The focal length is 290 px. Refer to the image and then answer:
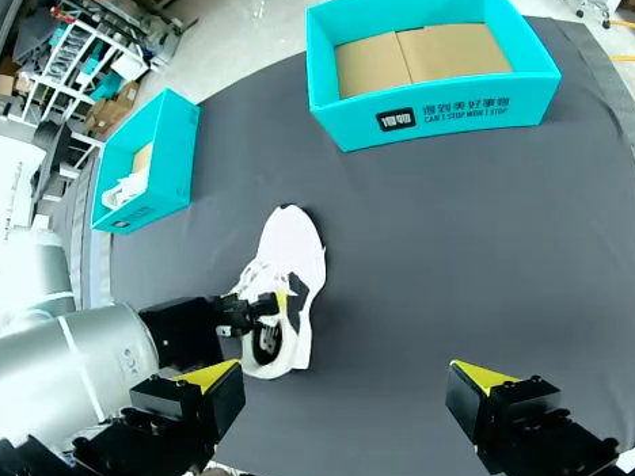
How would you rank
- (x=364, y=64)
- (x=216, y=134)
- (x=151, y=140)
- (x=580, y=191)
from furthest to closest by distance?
(x=151, y=140), (x=216, y=134), (x=364, y=64), (x=580, y=191)

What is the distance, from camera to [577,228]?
0.315 meters

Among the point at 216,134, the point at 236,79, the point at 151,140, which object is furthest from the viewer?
the point at 236,79

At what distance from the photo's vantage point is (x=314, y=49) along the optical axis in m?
0.425

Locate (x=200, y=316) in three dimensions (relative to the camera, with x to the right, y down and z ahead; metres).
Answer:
(-0.125, 0.080, 0.274)

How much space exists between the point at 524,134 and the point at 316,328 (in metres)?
0.499

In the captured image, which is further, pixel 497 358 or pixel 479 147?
pixel 479 147

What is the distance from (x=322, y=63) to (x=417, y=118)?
20.9 centimetres

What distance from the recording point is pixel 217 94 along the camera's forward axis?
2.294 ft

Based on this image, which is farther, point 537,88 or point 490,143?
point 490,143

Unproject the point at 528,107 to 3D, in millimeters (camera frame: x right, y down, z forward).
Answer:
(321, -217, 324)

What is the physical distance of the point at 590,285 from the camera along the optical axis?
290 millimetres

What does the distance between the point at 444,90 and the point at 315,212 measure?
0.296m

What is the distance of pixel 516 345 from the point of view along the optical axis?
0.334 meters

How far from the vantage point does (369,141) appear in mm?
465

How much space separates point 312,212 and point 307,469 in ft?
1.686

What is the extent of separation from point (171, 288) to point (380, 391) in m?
0.543

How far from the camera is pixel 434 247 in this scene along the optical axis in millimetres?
413

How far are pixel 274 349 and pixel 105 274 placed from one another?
82.9 cm

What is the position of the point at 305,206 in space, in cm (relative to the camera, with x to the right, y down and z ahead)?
(-2.1, -5.7, 51.6)

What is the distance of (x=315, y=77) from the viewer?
40.4 cm

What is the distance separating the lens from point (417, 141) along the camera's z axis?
0.449 metres

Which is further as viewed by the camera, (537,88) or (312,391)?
(312,391)
